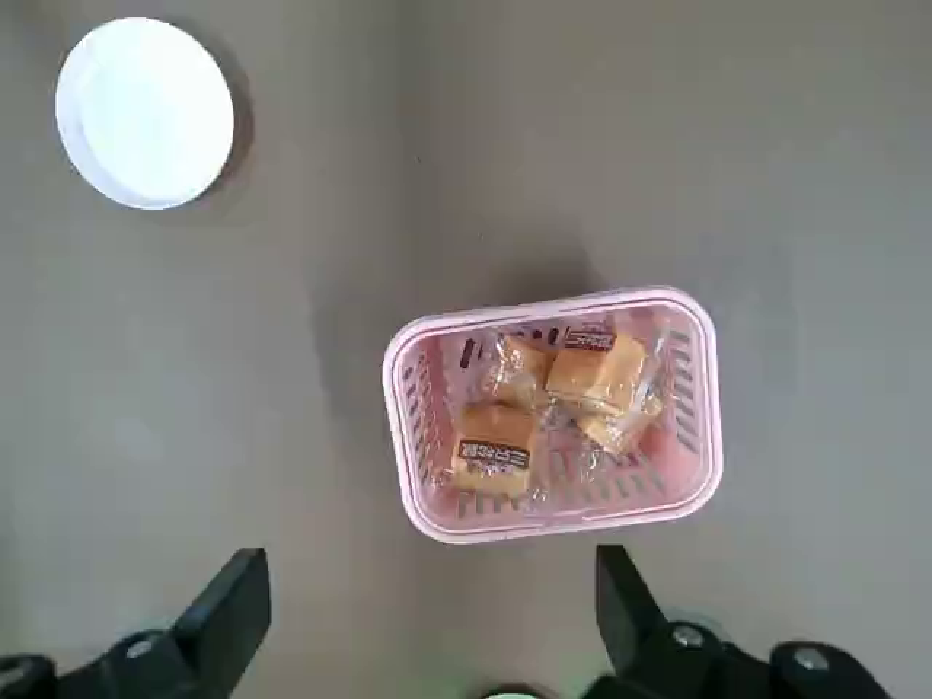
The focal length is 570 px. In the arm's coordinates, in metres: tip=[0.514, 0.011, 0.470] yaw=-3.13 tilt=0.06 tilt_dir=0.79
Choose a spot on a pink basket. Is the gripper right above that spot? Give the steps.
Pink basket: pixel (401, 424)
Spot straight below the gripper: (478, 336)
Offset right in the image ≈ -0.061 m
Offset up in the image ≈ -0.055 m
Image right, in the arm's axes = (cos(yaw), sin(yaw)) = (cos(-3.13), sin(-3.13)) = (-1.000, -0.012)
Image up, in the arm's axes = (-sin(yaw), cos(yaw)) = (0.012, -1.000)
Move = offset right * image right + offset up * image up = -0.061 * (-1.000, -0.012) + (-0.055) * (0.012, -1.000) = (0.060, 0.056) m
Goal = tip + move = (0.514, 0.011) + (0.060, 0.056) = (0.574, 0.067) m
Length of the move = sqrt(0.060^2 + 0.056^2) = 0.082 m
Lined up (within 0.02 m)? 0.082 >= 0.02, so no
